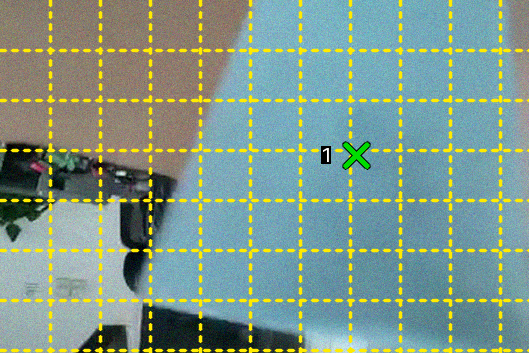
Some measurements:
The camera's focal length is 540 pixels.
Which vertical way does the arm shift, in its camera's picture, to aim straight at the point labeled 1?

up

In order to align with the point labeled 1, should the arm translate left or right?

right

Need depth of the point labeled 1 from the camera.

8.3 centimetres

